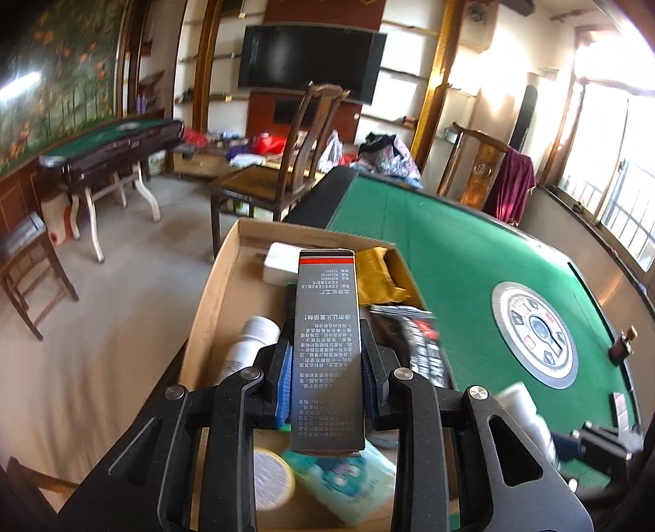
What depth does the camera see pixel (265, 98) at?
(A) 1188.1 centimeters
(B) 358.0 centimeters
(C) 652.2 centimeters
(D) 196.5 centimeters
D
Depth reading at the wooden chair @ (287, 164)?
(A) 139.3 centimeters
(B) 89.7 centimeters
B
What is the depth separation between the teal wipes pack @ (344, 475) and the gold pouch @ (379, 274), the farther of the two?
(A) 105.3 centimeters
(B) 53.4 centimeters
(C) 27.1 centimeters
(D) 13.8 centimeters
D
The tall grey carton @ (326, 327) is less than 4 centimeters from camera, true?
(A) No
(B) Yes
A
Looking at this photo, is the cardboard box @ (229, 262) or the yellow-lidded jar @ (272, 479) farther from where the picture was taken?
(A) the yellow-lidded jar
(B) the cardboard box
B
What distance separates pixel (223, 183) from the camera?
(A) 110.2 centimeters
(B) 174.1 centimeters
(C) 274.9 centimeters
A
